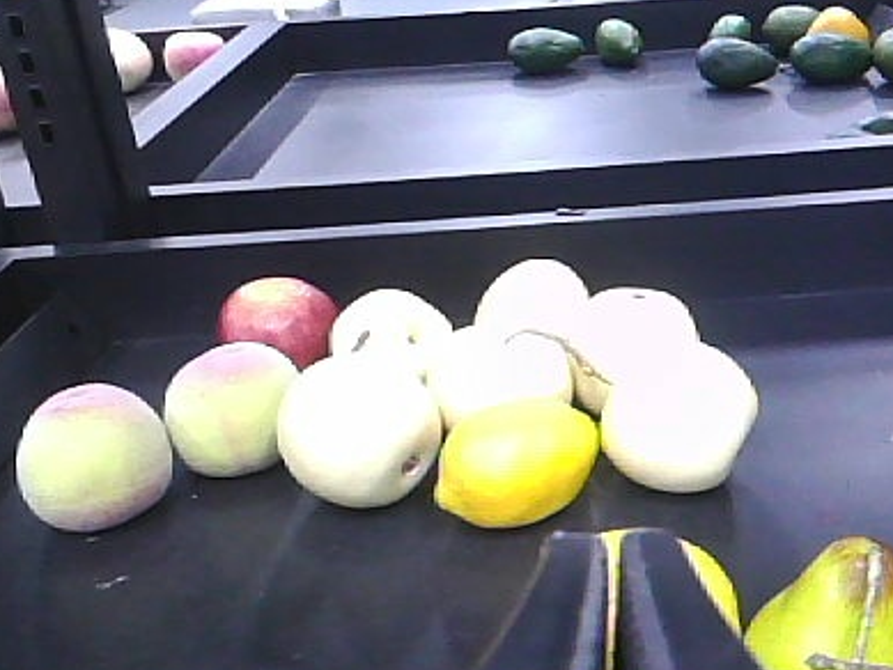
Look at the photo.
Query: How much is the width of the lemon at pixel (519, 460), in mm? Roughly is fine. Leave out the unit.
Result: 81
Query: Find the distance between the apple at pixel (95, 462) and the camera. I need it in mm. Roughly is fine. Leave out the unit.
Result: 603
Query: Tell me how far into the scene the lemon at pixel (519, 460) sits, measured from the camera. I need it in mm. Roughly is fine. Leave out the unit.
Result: 578
